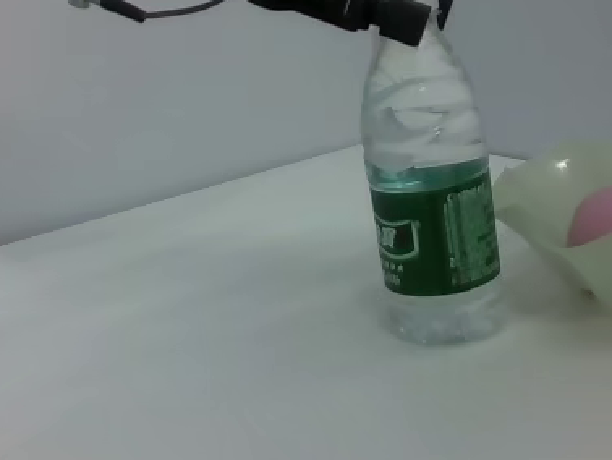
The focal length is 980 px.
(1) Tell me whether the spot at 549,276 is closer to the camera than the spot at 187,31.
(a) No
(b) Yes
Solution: (b)
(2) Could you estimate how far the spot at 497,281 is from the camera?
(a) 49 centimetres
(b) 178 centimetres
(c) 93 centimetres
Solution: (a)
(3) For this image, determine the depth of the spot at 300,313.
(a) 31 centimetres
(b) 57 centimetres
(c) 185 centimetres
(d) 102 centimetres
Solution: (b)
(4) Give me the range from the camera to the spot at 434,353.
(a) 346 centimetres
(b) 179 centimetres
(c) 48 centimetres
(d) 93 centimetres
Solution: (c)
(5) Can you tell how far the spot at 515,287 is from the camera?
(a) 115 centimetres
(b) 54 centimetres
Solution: (b)
